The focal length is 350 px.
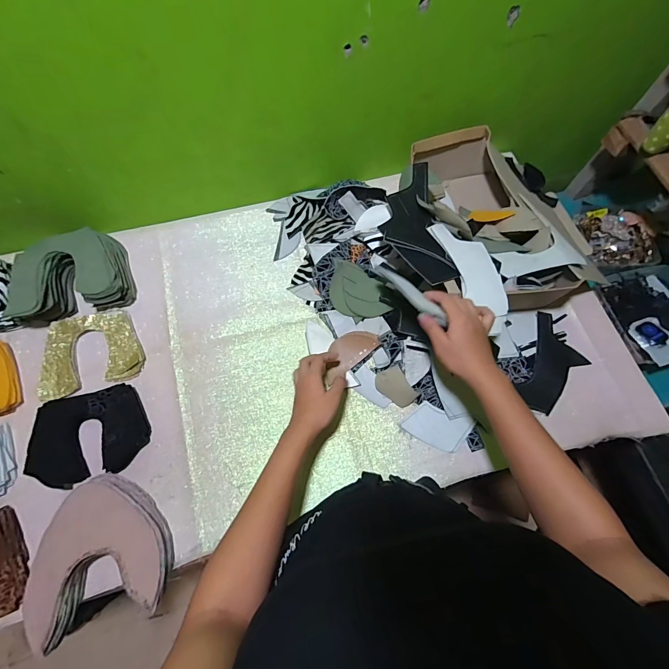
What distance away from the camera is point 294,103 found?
0.58 meters

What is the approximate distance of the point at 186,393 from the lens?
0.59 meters

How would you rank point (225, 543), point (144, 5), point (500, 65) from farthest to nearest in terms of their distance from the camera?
1. point (500, 65)
2. point (144, 5)
3. point (225, 543)

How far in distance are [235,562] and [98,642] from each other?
121.7 cm

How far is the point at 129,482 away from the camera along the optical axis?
0.53 meters

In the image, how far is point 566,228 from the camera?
2.305 feet

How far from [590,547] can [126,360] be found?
66.6 cm

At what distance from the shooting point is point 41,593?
45.8 cm

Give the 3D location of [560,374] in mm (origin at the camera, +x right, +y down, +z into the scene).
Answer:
(386, 66, 585)

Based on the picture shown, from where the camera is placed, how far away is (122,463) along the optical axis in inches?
21.12

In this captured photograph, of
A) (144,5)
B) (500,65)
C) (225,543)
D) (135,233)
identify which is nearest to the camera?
(225,543)

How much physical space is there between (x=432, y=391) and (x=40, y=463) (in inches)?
23.69

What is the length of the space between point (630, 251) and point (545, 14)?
515mm

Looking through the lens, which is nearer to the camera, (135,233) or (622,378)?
(622,378)

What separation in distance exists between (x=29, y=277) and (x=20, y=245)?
0.488 ft

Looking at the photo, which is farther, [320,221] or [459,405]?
[320,221]

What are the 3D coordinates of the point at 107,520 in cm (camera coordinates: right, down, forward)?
(-30.4, 24.9, 47.8)

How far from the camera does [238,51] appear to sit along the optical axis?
0.49 metres

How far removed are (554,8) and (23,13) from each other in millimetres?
714

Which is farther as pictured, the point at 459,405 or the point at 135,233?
the point at 135,233

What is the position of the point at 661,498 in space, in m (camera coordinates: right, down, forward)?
(0.615, 0.306, 0.648)

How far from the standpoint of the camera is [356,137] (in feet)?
2.20

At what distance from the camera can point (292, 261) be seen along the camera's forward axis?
665 millimetres
